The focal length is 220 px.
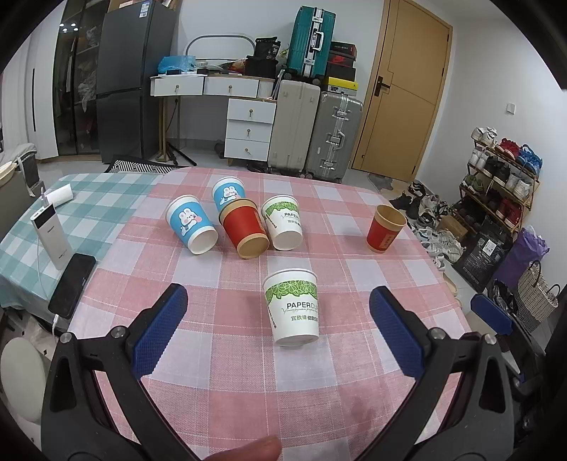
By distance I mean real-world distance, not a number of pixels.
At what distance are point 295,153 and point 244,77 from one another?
28.29 inches

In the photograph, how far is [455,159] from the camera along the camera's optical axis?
5.632 feet

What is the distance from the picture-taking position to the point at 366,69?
1.635 metres

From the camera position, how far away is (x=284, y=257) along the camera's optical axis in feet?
1.247

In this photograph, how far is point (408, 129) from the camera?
2010mm

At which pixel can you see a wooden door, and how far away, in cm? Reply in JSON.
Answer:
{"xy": [400, 89], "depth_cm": 173.4}

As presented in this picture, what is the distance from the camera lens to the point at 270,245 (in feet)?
1.305

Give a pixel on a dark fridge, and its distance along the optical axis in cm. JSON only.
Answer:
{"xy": [131, 78], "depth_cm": 112.2}

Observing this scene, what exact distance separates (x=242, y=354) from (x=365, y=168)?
2.451 metres

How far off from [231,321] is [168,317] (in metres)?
0.198

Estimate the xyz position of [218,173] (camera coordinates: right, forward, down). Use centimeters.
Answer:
(-17.1, 60.5, -14.3)

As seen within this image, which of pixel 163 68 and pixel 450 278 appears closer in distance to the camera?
pixel 450 278

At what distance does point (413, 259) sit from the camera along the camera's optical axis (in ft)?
1.421

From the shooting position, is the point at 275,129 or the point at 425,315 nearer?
the point at 425,315

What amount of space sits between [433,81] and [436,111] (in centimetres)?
39.1

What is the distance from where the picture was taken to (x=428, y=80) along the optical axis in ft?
5.341

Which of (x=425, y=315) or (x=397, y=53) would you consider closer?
(x=425, y=315)

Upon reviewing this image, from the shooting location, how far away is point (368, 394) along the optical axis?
194mm

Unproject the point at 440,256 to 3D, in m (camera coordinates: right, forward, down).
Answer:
(1.073, 1.131, 0.222)

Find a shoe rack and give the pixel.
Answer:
(503, 174)
